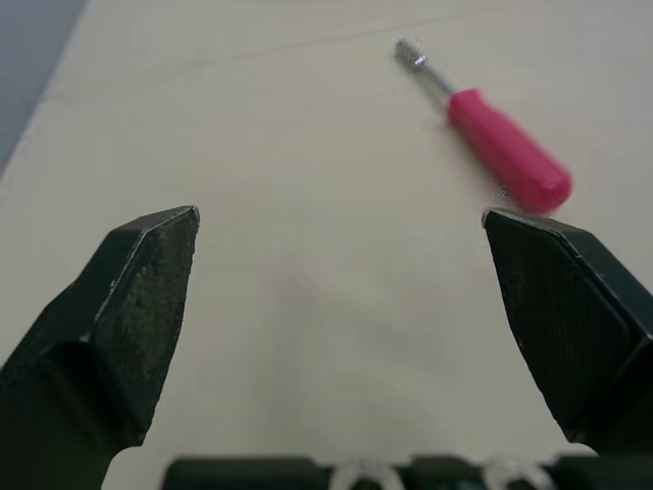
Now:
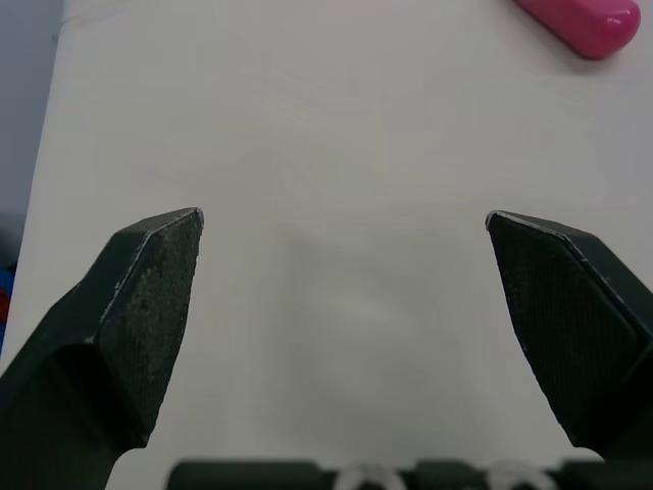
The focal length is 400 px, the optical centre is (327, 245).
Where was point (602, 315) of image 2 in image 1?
on the gripper
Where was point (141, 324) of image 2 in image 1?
on the gripper
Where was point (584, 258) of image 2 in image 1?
on the gripper
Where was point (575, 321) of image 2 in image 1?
on the gripper
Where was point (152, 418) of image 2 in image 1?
on the gripper
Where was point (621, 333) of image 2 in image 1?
on the gripper
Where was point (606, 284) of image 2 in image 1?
on the gripper
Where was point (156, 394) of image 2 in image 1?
on the gripper
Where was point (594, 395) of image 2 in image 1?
on the gripper
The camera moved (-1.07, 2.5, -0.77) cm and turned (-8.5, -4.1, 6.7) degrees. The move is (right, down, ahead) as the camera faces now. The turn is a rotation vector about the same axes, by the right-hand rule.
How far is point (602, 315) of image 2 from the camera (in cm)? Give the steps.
Match in image 1: it moves with the camera, so can't triangulate
Depth by eye ≈ 6.0 cm
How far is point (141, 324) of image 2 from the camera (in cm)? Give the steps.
Match in image 1: it moves with the camera, so can't triangulate
Depth by eye ≈ 6.5 cm
